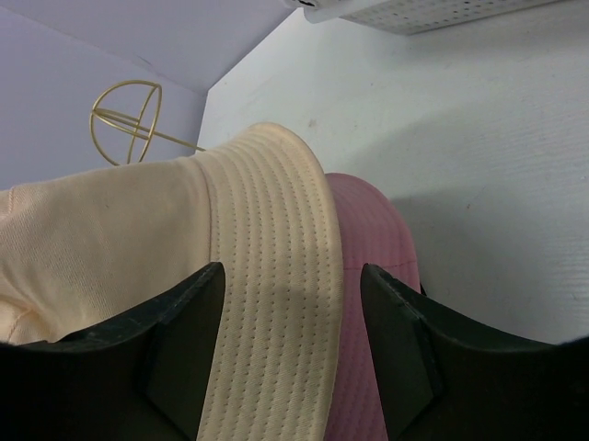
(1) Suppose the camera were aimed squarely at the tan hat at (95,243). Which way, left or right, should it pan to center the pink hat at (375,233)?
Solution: Right.
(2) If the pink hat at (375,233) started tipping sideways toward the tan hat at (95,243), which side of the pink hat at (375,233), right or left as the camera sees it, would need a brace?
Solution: Left.
